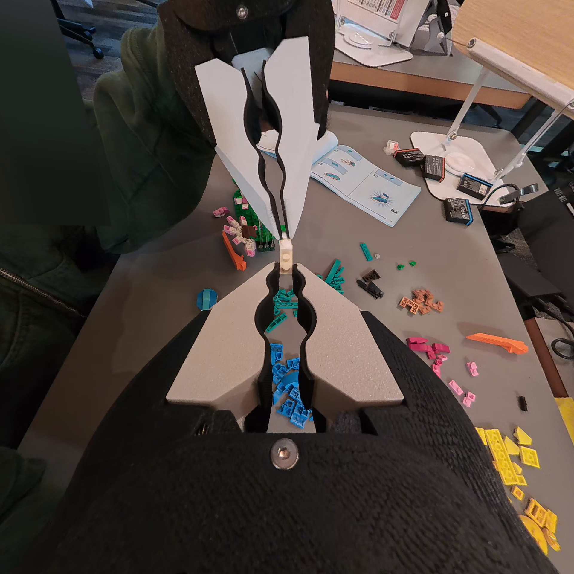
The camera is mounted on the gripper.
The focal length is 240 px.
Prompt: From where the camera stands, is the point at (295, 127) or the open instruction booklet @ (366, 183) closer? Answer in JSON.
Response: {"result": "point at (295, 127)"}

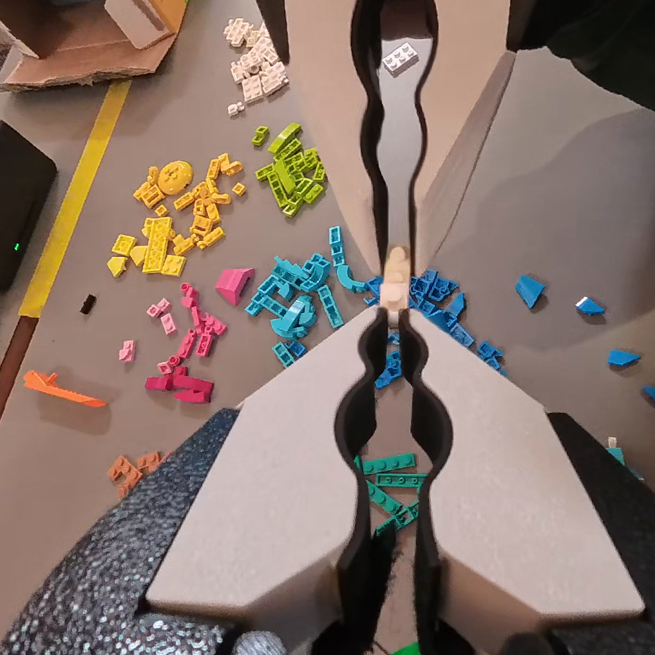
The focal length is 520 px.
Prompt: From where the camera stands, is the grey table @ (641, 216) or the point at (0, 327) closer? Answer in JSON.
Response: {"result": "grey table @ (641, 216)"}

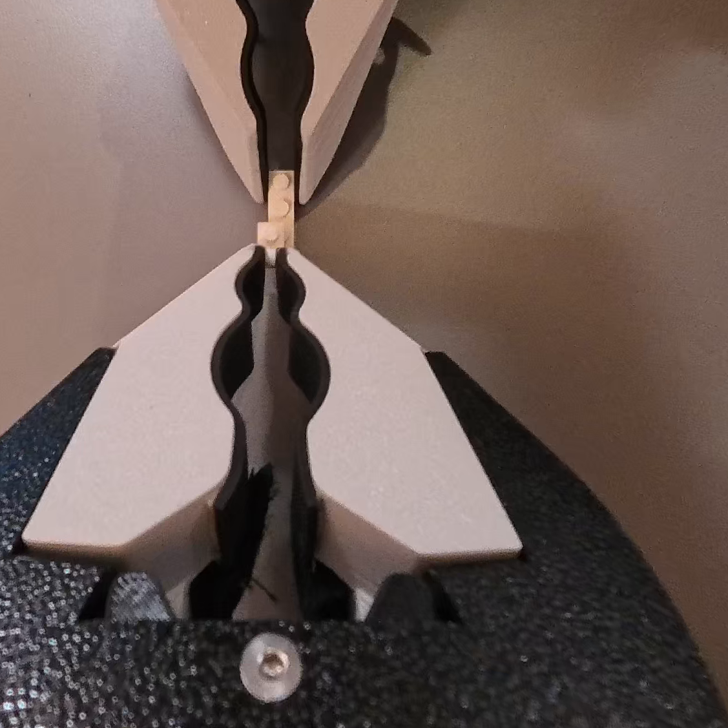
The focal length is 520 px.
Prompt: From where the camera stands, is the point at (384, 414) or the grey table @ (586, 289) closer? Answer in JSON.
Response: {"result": "point at (384, 414)"}

